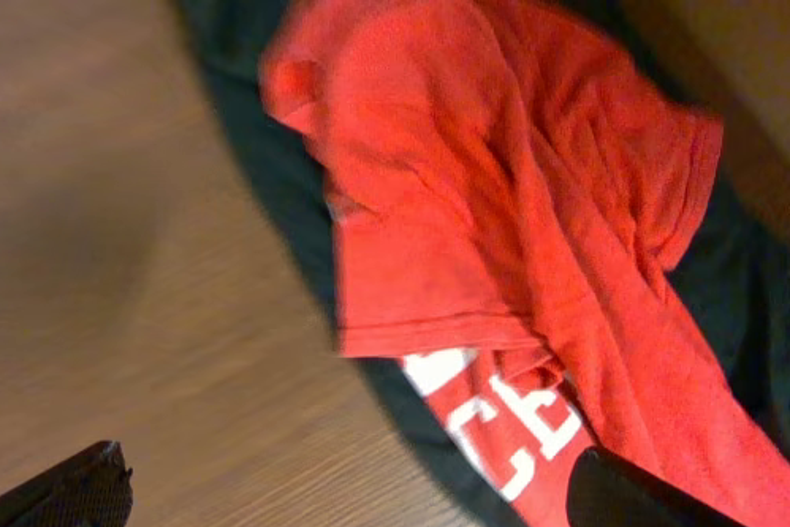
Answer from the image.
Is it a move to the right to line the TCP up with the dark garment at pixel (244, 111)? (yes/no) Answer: No
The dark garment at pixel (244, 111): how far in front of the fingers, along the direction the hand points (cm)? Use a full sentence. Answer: The forward distance from the fingertips along the gripper's axis to the dark garment at pixel (244, 111) is 24.9 cm.
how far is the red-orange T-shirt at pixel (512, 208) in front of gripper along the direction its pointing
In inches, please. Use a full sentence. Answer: Along the tool axis, the red-orange T-shirt at pixel (512, 208) sits beyond the tool tip by 8.3 in.
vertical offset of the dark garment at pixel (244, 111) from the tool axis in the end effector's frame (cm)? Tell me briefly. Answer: Go 3.7 cm up.
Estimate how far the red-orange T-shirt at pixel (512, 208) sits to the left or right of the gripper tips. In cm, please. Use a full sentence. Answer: The lateral shift required before the jaws line up with the red-orange T-shirt at pixel (512, 208) is 9.2 cm to the right.
